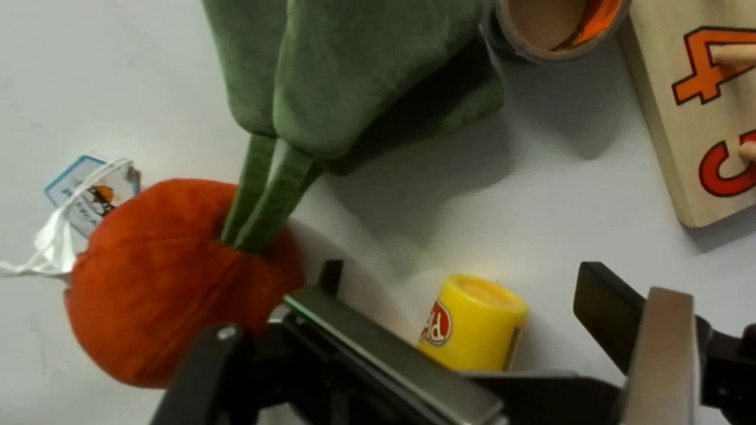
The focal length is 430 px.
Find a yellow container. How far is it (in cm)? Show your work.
Pixel: (476, 319)
Edge pixels: (430, 312), (516, 340)
Apparent size = sqrt((516 - 430)^2 + (340 - 312)^2) = 90 px
Real size ≈ 3.6 cm
Distance from the camera = focal length * real size / apparent size = 430 * 3.6 / 90 = 17.2 cm
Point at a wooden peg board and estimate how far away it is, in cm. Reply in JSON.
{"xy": [697, 93], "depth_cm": 16.8}
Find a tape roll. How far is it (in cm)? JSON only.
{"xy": [541, 31], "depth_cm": 16.8}
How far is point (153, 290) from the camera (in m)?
0.13
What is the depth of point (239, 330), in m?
0.10
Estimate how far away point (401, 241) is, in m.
0.20
